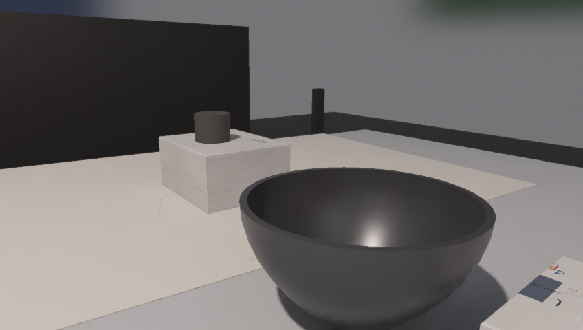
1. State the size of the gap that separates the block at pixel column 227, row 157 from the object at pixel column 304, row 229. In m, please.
0.094 m
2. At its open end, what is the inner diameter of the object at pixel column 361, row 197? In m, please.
0.097 m
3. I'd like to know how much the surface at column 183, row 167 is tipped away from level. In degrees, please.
90 degrees
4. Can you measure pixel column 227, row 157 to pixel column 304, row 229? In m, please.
0.109 m
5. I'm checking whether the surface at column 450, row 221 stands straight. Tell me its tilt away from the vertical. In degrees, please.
22 degrees
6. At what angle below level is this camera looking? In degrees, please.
14 degrees
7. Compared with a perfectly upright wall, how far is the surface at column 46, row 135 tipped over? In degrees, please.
0 degrees
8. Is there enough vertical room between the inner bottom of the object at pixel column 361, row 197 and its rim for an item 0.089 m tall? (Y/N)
N
